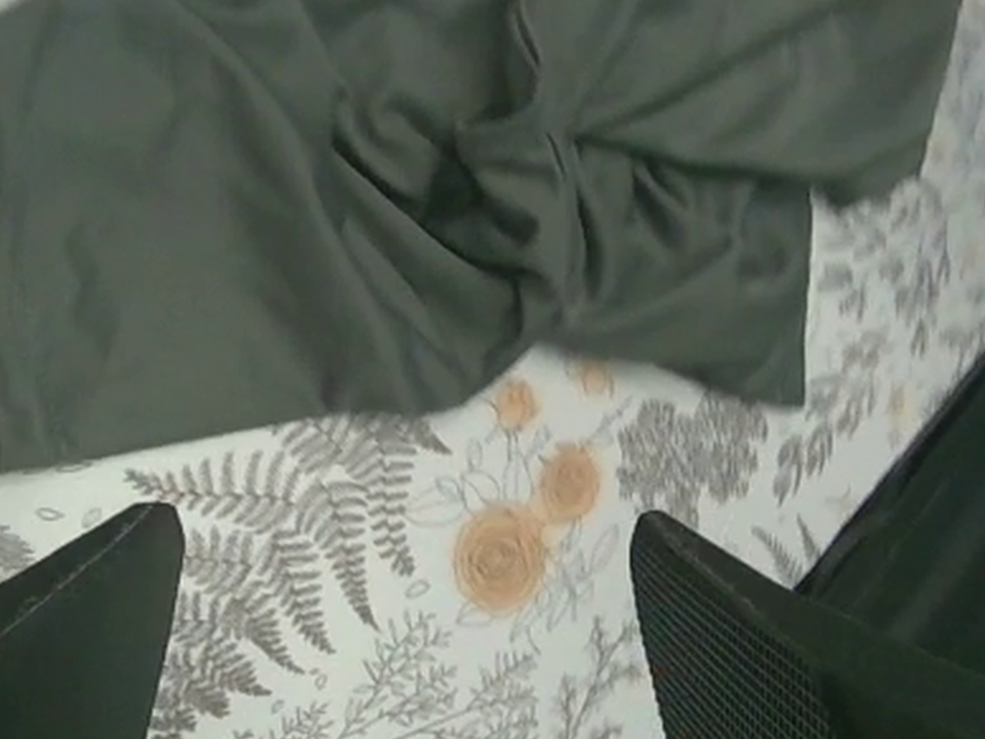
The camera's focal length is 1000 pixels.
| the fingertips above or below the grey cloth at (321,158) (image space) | below |
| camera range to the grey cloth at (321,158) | 31 cm |
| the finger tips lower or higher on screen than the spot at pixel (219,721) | higher |
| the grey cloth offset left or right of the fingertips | 3 cm left |
